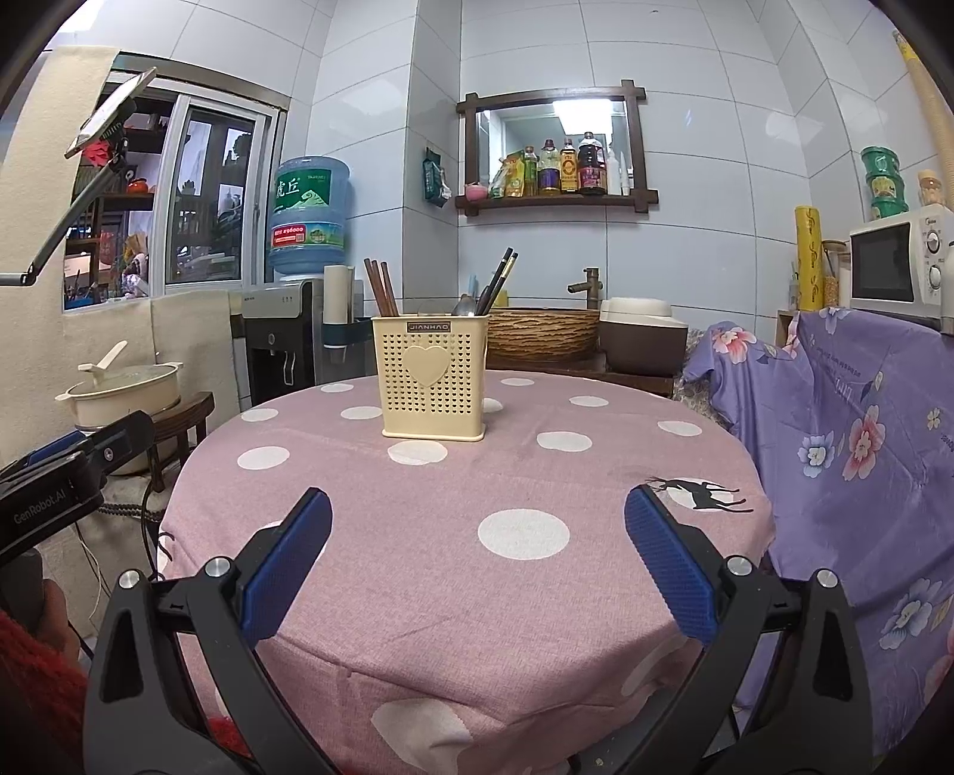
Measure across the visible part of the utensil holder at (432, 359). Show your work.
Actual span ≈ 13.2 cm
Edge pixels: (378, 375), (484, 378)
Span in pixels = √((484 − 378)² + (378 − 375)²) = 106 px
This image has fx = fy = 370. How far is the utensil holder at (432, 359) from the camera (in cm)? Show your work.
Depth = focal length × actual span / span in pixels = 370 × 13.2 / 106 = 46.1 cm
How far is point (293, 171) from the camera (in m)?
0.88
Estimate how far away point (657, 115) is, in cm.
99.3
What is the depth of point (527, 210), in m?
1.28
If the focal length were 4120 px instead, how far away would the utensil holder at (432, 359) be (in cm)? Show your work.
Depth = focal length × actual span / span in pixels = 4120 × 13.2 / 106 = 513.1 cm
